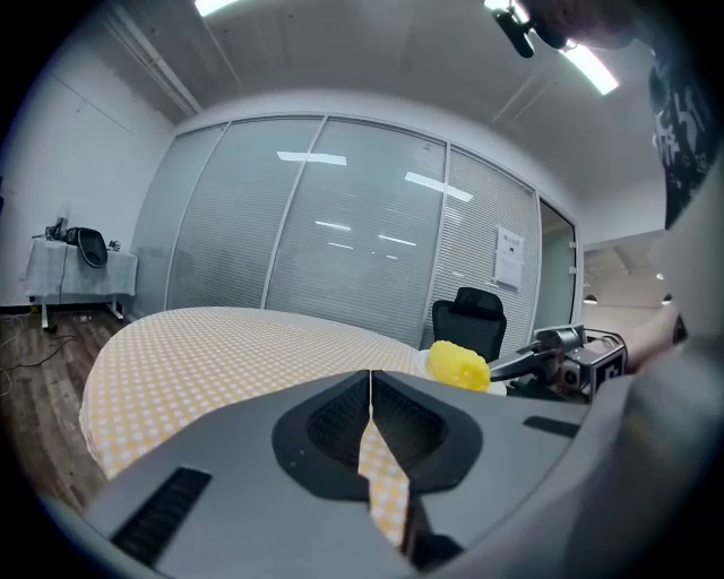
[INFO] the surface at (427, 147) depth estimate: 1082 millimetres
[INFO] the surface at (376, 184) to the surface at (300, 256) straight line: 703 millimetres
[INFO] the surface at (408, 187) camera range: 1072 millimetres
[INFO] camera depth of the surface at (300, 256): 1037 millimetres
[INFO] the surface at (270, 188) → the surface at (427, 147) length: 1236 millimetres
